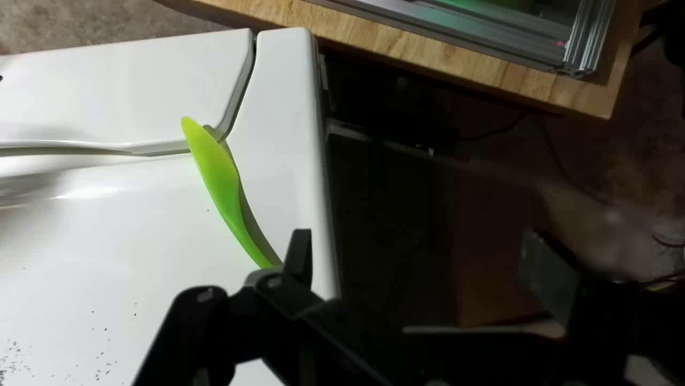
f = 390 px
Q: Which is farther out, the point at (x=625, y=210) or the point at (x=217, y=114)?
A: The point at (x=625, y=210)
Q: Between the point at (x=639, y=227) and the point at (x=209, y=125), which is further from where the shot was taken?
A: The point at (x=639, y=227)
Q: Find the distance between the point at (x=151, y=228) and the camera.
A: 32.4 centimeters
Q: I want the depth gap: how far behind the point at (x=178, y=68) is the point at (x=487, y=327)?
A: 87.9 centimeters
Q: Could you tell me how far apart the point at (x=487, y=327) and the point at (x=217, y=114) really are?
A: 115.7 centimeters
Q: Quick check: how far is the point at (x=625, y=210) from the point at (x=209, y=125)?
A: 136.7 centimeters
